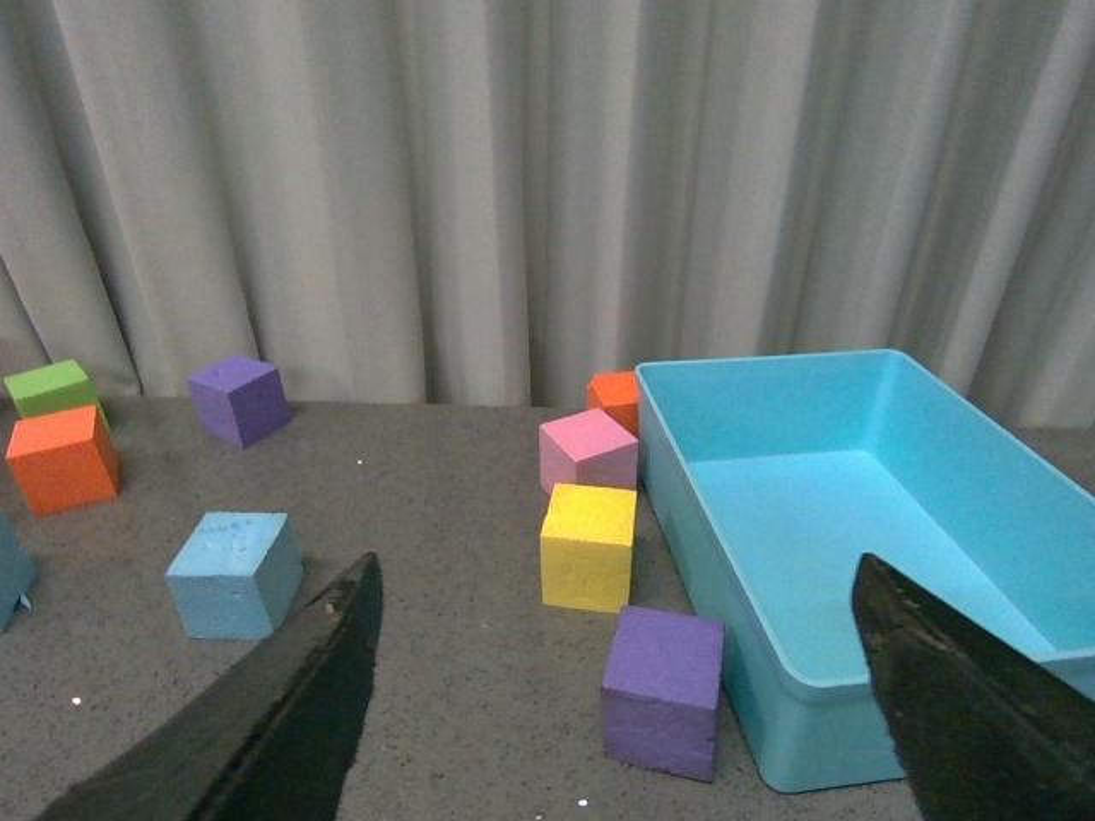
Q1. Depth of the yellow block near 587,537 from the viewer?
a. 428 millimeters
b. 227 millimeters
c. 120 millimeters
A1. a

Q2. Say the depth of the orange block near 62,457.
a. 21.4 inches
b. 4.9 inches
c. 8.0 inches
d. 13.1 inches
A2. a

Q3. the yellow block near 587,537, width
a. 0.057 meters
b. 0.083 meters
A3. a

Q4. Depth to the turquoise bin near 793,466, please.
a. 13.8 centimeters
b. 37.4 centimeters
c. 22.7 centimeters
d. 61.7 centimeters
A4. d

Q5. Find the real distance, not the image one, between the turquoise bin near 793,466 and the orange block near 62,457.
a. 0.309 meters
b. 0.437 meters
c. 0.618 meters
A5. c

